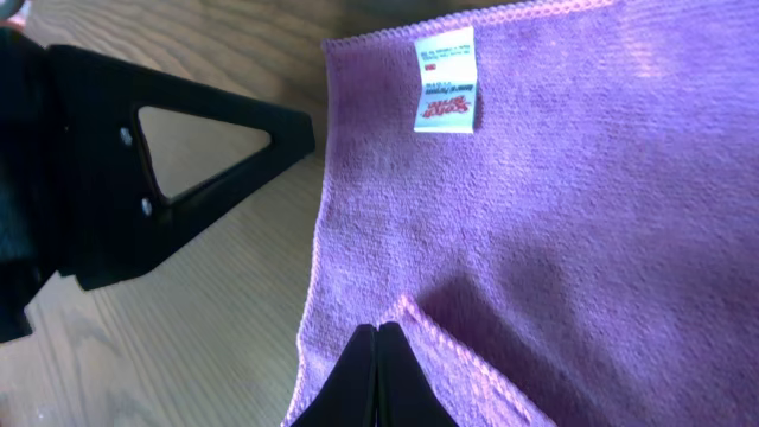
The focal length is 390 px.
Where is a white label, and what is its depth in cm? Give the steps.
Location: (445, 77)
Endpoints: (445, 131), (446, 32)
Span in pixels = √((446 - 445)² + (131 - 32)²) = 99 px
Physical span ≈ 3.5 cm
Depth = focal length × physical span / span in pixels = 390 × 3.5 / 99 = 13.8 cm
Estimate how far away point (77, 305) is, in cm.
31.5
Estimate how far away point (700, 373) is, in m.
0.091
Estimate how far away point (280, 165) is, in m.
0.145
